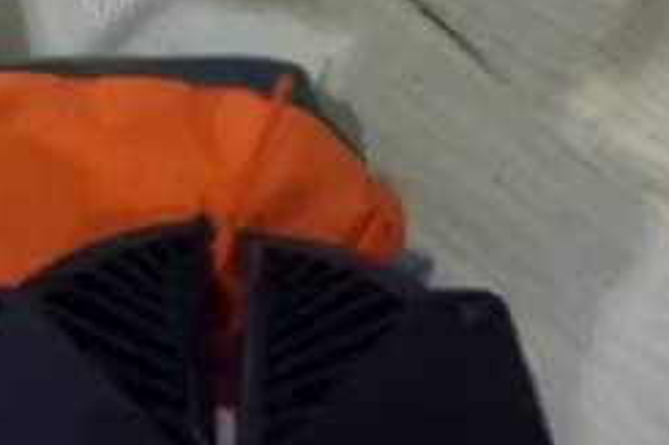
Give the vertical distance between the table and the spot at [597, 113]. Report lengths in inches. 0.0 inches.
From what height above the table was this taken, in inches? 10.6 inches.
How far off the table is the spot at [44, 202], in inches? 3.0 inches.
